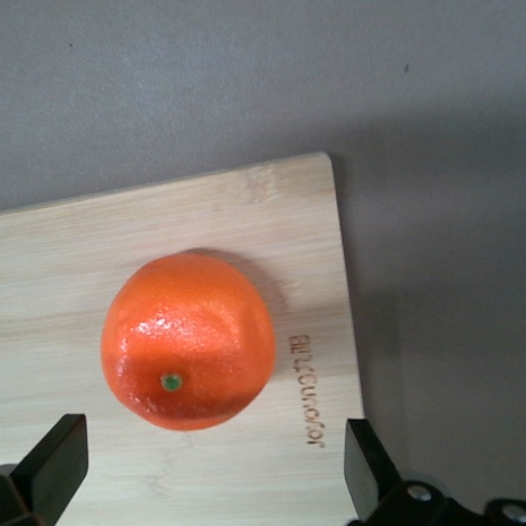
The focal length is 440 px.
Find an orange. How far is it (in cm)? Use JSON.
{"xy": [189, 345], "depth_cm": 16.6}
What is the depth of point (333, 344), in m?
0.223
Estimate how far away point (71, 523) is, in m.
0.290
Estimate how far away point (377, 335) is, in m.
0.228
